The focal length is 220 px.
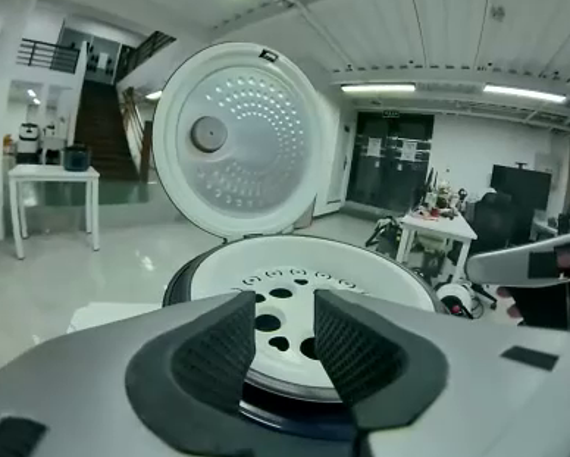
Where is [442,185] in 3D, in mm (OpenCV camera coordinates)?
(2644, -615, 3201)

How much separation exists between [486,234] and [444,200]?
2.227ft

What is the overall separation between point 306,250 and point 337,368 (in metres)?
0.204

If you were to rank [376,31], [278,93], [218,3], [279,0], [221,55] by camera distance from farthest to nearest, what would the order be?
[376,31], [218,3], [279,0], [278,93], [221,55]

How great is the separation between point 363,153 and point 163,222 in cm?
429.8

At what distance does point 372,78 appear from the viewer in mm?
2978

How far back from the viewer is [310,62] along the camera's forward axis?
2.886m

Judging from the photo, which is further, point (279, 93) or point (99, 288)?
point (99, 288)

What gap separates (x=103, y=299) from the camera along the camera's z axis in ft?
4.295

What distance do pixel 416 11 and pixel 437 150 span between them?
314.2 cm

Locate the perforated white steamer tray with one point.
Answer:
(304, 285)

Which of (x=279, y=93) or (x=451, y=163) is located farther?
(x=451, y=163)

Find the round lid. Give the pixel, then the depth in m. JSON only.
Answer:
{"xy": [240, 135], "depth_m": 0.270}

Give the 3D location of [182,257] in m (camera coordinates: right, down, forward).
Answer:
(-1.010, 0.317, 2.130)

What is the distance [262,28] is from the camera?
217.0 cm

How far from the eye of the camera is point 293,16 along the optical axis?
1866mm

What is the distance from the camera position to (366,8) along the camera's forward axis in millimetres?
1546

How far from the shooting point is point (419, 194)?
6.758ft

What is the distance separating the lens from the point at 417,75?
8.482 ft
